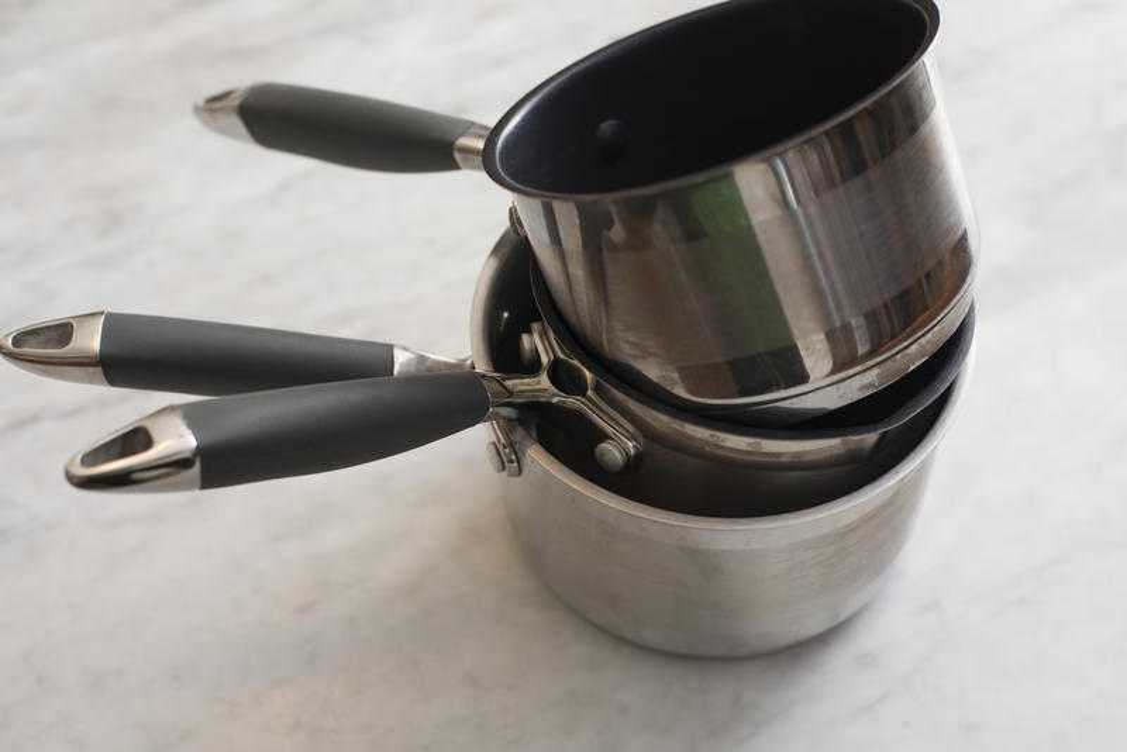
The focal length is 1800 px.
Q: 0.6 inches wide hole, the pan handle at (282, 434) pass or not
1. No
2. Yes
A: 1
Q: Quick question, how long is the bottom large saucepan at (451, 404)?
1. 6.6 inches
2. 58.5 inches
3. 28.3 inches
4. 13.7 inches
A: 4
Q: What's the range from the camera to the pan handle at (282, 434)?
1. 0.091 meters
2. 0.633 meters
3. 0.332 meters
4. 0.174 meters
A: 2
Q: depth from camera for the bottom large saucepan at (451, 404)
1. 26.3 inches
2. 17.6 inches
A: 1
